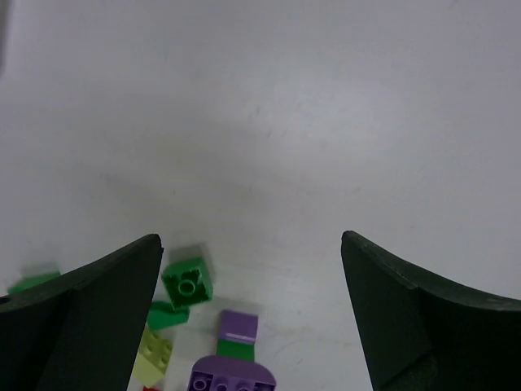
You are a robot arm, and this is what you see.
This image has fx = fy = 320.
To pick up the purple lego @ (238, 325), how wide is it across?
A: 5.0 cm
B: 3.1 cm
-> B
How far off is the purple lego @ (238, 325) from whoever took this picture?
A: 14.4 cm
B: 27.6 cm
-> B
Estimate how far the green brick @ (226, 348) lies from the purple lego @ (238, 325) in the physical scene.
A: 2.2 cm
B: 8.6 cm
C: 4.3 cm
D: 1.1 cm
-> A
